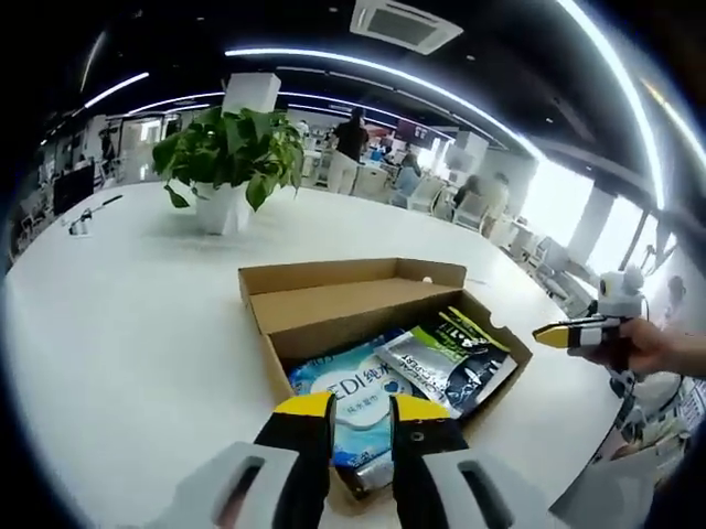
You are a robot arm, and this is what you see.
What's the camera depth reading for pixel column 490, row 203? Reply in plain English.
The estimated depth of pixel column 490, row 203 from the camera is 102.6 inches.
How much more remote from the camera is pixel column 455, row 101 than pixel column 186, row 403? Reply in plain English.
The offset in depth of pixel column 455, row 101 relative to pixel column 186, row 403 is 115.3 inches.
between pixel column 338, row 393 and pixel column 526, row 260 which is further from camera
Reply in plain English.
Checking pixel column 338, row 393 against pixel column 526, row 260, the farther from the camera turns out to be pixel column 526, row 260.
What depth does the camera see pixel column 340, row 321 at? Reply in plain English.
Relative to the camera, pixel column 340, row 321 sits at a depth of 8.7 inches.
